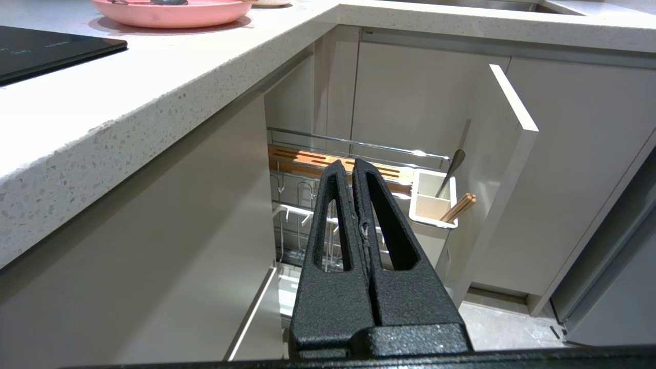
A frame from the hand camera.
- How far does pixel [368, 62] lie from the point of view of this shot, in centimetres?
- Approximately 72 cm.
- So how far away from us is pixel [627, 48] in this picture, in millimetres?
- The camera is 583 mm from pixel [627, 48].
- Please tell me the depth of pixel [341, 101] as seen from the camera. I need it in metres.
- Around 0.79 m.
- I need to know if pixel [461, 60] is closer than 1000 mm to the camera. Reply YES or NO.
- YES
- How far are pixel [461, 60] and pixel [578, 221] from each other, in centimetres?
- They're about 50 cm apart.
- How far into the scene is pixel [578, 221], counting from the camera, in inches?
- Estimated at 32 in.
